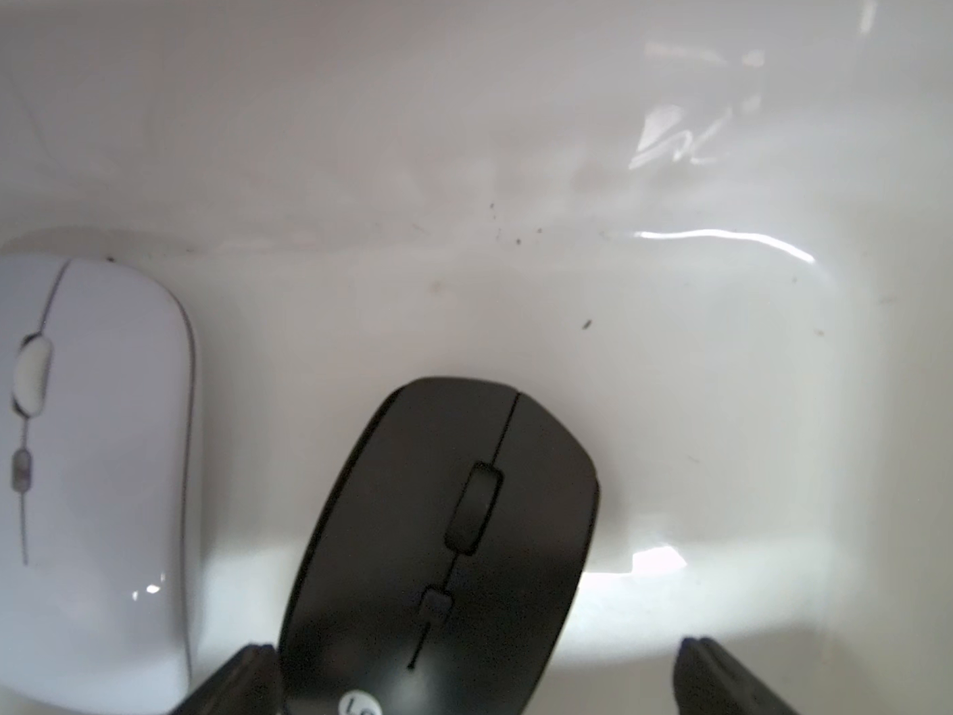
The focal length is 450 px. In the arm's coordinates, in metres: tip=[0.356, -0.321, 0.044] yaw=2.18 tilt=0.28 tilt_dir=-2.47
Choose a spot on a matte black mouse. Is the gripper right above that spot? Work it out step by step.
Matte black mouse: pixel (441, 568)
Going straight down, the gripper lands at: (477, 656)
Offset right in the image ≈ -0.007 m
Offset up in the image ≈ 0.017 m
Image right, in the arm's axes = (cos(yaw), sin(yaw)) = (cos(2.18), sin(2.18)) = (-0.572, 0.820)
Image up, in the arm's axes = (-sin(yaw), cos(yaw)) = (-0.820, -0.572)
Move = offset right × image right + offset up × image up = -0.007 × (-0.572, 0.820) + 0.017 × (-0.820, -0.572) = (-0.010, -0.015) m
Target = tip + move = (0.356, -0.321) + (-0.010, -0.015) = (0.346, -0.336) m
Length of the move = √((-0.010)² + (-0.015)²) = 0.018 m
Lined up (within 0.02 m)? 0.018 < 0.02, so yes
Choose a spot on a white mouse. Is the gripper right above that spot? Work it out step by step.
White mouse: pixel (58, 425)
Going straight down, the gripper lands at: (477, 656)
Offset right in the image ≈ -0.083 m
Offset up in the image ≈ 0.046 m
Image right, in the arm's axes = (cos(yaw), sin(yaw)) = (cos(2.18), sin(2.18)) = (-0.572, 0.820)
Image up, in the arm's axes = (-sin(yaw), cos(yaw)) = (-0.820, -0.572)
Move = offset right × image right + offset up × image up = -0.083 × (-0.572, 0.820) + 0.046 × (-0.820, -0.572) = (0.010, -0.094) m
Target = tip + move = (0.356, -0.321) + (0.010, -0.094) = (0.366, -0.415) m
Length of the move = √(0.010² + (-0.094)²) = 0.095 m
Lined up (within 0.02 m)? 0.095 ≥ 0.02, so no
